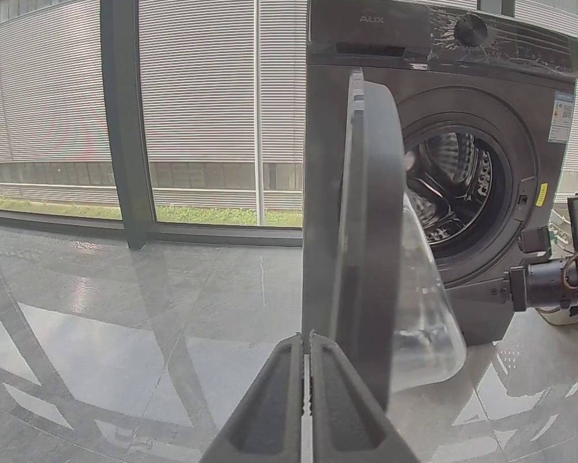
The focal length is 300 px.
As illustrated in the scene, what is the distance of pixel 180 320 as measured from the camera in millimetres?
901

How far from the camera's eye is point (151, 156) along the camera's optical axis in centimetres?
121.5

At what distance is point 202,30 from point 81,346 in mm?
1157

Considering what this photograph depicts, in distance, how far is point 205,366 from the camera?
0.760 m

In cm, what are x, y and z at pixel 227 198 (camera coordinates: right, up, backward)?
(-26.8, 14.0, -128.9)

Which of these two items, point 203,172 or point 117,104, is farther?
point 203,172

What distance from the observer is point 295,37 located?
0.963m

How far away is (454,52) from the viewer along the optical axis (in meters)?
0.409

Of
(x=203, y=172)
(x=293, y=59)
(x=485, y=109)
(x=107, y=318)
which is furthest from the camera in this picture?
(x=203, y=172)

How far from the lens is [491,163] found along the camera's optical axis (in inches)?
21.19

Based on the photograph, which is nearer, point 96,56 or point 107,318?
point 107,318

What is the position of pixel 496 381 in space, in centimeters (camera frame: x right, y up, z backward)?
(52.8, -41.1, -65.5)

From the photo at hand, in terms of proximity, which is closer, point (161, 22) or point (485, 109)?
point (485, 109)

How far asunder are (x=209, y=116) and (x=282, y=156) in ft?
1.122

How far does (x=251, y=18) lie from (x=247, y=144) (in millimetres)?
499

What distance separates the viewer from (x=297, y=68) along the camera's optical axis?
101.8 cm

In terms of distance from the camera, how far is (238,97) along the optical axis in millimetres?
1085

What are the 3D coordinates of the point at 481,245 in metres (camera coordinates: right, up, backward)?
(0.430, -0.044, -0.603)

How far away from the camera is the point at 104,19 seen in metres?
0.814

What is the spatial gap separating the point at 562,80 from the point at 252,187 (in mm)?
1109

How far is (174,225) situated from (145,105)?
0.545 m

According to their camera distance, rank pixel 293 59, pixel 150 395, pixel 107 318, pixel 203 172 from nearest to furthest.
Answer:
pixel 150 395
pixel 107 318
pixel 293 59
pixel 203 172

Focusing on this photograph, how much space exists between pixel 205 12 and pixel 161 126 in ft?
1.623
